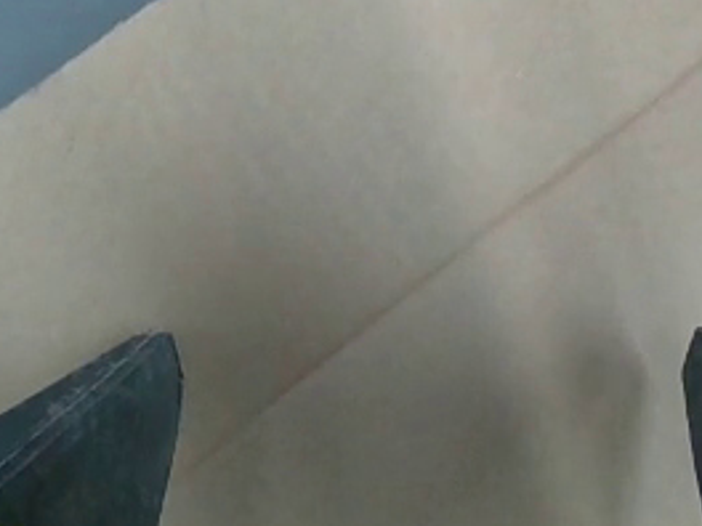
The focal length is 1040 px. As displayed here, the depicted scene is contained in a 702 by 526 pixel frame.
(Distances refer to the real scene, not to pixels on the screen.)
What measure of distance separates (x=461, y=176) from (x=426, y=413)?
3.9cm

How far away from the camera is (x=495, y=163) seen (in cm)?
17.3

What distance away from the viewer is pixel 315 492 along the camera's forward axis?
0.163 m

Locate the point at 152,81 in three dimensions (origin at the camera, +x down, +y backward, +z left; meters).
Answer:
(-0.030, -0.171, 0.032)

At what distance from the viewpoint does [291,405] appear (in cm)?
16.5

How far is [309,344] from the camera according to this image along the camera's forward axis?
166 millimetres

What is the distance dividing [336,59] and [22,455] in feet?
0.307

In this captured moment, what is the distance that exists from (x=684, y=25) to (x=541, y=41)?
0.027m

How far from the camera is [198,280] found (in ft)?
0.547

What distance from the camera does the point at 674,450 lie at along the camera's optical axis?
0.551ft

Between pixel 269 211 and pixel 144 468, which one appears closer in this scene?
pixel 144 468

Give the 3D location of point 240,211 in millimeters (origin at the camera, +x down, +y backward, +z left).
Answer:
(-8, -169, 18)

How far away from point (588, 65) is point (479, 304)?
0.047 m

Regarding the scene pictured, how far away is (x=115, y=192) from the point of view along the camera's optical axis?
16.8cm

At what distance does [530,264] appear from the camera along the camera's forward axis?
6.73 inches

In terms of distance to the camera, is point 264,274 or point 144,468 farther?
point 264,274

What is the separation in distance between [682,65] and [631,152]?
2.0 centimetres

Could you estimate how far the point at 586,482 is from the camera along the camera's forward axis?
0.166m

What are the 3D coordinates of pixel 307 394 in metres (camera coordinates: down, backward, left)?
(0.021, -0.165, 0.007)

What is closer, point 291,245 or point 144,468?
point 144,468

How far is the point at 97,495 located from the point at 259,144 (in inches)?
2.75
